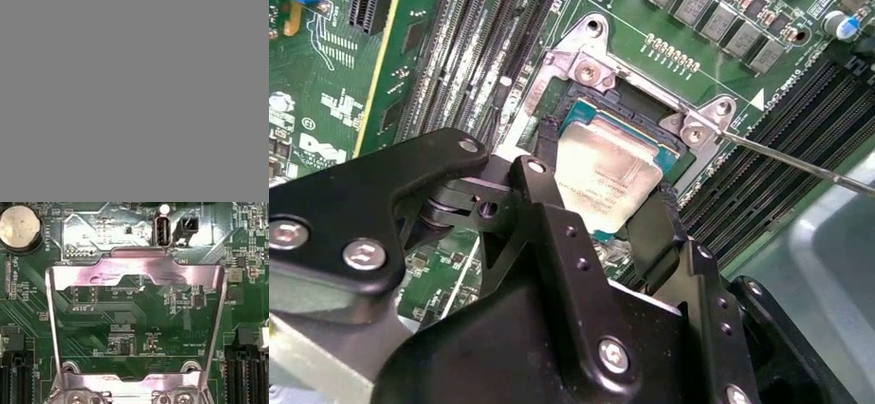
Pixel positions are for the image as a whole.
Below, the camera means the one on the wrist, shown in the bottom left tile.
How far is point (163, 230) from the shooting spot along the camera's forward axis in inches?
6.31

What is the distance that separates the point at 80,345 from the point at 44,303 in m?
0.026

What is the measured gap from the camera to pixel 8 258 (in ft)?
0.546

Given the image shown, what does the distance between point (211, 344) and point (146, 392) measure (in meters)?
0.037

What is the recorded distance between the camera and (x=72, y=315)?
0.165 meters

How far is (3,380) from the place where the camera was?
155 mm

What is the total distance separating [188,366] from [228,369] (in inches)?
0.70

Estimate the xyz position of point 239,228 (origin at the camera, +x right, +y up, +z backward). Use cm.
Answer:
(5.0, 3.5, -17.7)

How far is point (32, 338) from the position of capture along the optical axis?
162 mm

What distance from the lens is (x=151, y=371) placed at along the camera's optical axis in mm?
163

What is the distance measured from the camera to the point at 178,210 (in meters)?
0.176

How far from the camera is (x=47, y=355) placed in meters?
0.161

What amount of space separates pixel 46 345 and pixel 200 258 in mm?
82

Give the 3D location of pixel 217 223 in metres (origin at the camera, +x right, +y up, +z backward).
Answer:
(0.039, 0.038, -0.176)

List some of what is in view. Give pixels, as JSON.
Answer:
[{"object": "cpu cover", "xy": [94, 273]}]
